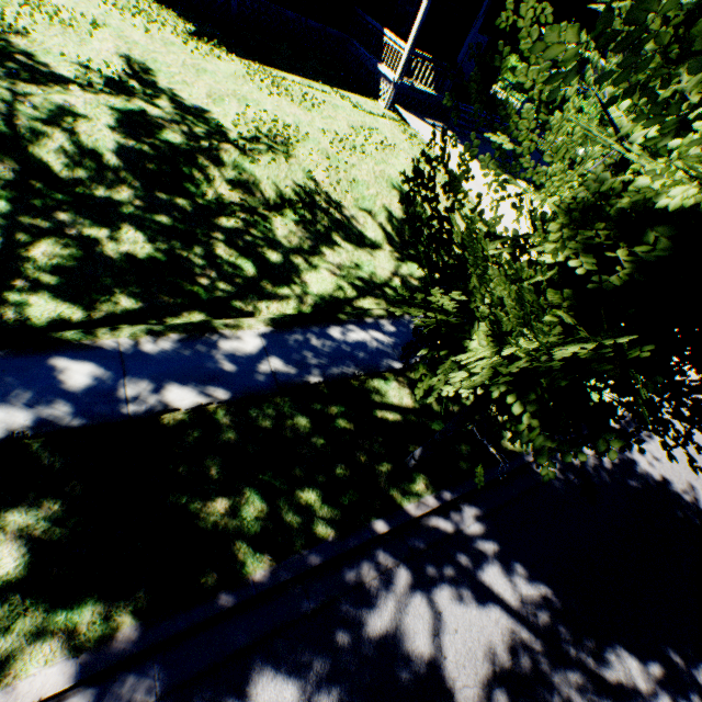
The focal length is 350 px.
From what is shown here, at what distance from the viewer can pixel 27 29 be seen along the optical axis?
724 cm

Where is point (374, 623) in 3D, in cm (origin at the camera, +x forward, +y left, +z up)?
(363, -24, -282)

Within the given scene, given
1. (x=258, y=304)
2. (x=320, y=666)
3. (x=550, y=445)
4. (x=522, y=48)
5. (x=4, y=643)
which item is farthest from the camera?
(x=258, y=304)

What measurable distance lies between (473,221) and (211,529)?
3.72 m

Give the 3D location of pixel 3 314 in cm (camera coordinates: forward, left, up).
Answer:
(423, 418, 44)

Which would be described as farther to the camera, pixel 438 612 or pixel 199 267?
pixel 199 267

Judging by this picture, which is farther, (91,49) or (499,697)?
(91,49)

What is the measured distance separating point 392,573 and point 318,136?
996 centimetres

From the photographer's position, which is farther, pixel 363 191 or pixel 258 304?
pixel 363 191

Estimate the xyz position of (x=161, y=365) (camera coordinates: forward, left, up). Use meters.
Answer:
(4.44, 2.39, -0.19)

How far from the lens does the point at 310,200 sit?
804cm

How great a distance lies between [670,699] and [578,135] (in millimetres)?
6403

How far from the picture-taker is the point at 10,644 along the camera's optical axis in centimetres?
262

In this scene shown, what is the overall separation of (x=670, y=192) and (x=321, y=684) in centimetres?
440

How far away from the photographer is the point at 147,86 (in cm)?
780

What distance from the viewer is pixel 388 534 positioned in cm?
425

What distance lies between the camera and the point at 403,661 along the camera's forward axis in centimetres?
351

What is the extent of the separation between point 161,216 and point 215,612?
19.5 feet

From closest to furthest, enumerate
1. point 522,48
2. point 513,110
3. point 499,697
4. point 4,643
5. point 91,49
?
point 522,48, point 513,110, point 4,643, point 499,697, point 91,49

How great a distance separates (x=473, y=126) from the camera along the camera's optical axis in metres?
15.8

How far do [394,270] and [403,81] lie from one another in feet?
34.6

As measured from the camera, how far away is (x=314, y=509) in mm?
4008

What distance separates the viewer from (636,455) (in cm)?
693
